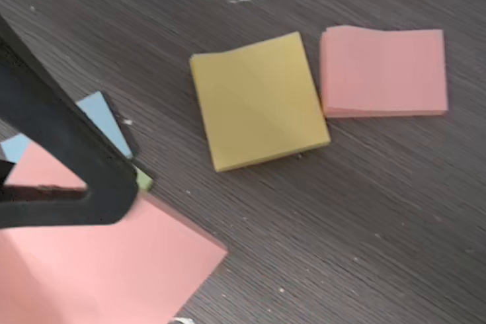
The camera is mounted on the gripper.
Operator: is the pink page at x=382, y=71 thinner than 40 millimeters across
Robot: nope
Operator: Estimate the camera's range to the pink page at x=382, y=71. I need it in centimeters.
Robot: About 28 centimeters.
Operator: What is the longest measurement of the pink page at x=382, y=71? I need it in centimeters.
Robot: About 8 centimeters.
